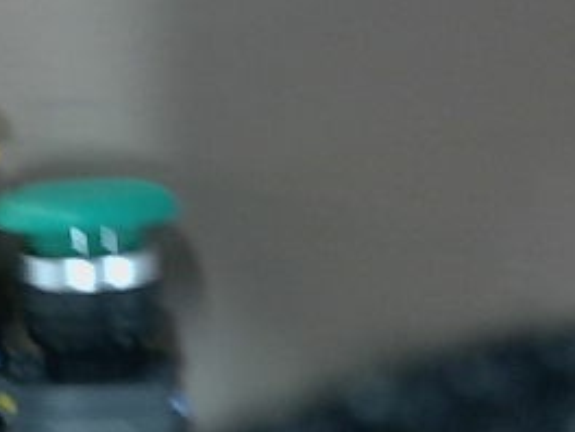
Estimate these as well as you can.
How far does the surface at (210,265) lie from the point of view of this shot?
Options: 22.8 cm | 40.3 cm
22.8 cm
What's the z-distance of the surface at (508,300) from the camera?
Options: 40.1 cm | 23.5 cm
23.5 cm
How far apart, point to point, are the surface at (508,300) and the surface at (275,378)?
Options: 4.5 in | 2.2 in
2.2 in
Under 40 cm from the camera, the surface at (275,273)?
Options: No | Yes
Yes
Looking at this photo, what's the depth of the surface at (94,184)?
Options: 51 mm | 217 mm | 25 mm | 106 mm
217 mm
